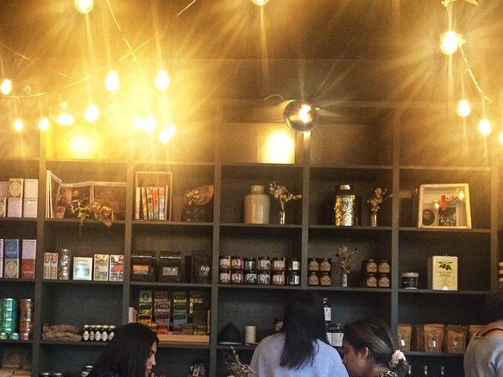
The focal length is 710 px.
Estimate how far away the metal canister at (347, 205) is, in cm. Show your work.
Edge pixels: (345, 183), (346, 227)
Physical size ~ 29.6 cm
Size in the image = sqrt((346 - 345)**2 + (227 - 183)**2) = 44 px
Distance = focal length * physical size / size in the image = 710 * 29.6 / 44 = 477.6 cm
